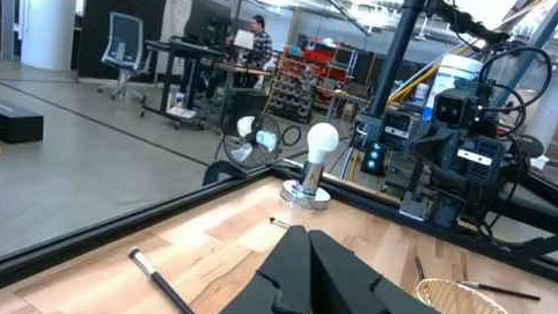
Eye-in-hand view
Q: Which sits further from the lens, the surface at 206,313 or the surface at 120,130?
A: surface at 120,130
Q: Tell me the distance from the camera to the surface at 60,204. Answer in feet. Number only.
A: 5.9
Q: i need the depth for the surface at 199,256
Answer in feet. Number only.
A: 1.2
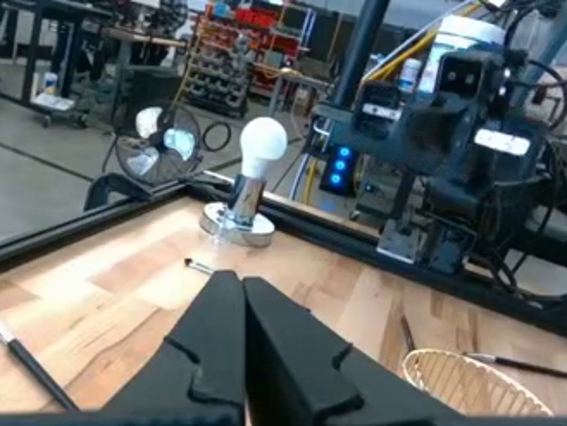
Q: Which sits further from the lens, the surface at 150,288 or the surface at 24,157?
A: surface at 24,157
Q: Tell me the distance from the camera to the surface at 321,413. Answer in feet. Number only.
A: 0.2
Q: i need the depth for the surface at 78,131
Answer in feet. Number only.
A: 10.2
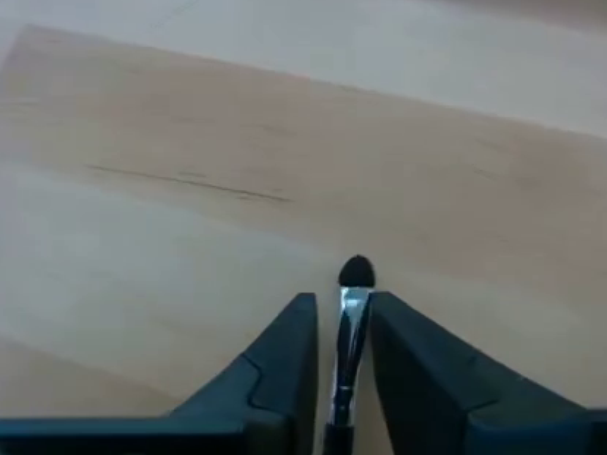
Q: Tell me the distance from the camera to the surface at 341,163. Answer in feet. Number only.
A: 0.4
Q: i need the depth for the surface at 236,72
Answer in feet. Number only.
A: 0.4
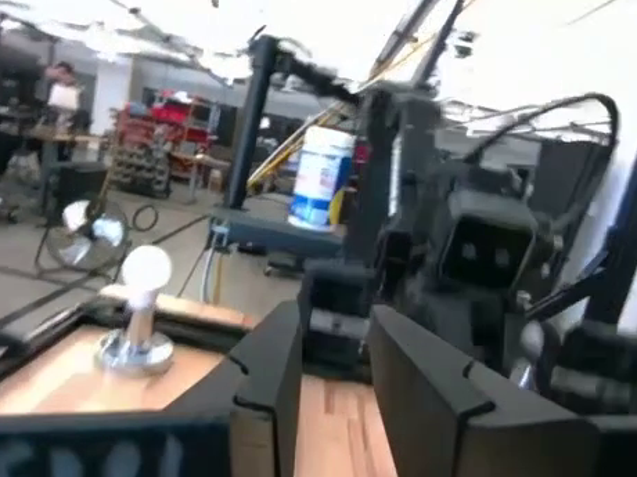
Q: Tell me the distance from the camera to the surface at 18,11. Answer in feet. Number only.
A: 14.2
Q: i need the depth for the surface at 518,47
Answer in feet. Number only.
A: 14.0
